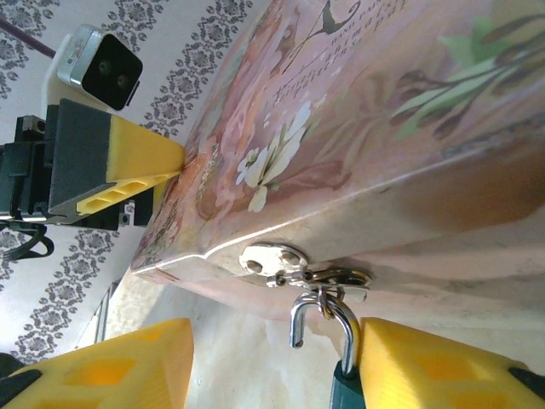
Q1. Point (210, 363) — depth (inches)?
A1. 9.1 inches

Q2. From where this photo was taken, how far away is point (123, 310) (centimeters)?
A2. 50.3 centimeters

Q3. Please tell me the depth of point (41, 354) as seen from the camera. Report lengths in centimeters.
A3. 66.7 centimeters

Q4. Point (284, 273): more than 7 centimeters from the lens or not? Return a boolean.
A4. true

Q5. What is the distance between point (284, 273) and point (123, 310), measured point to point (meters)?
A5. 0.497 meters

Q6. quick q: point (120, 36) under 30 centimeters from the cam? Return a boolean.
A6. false

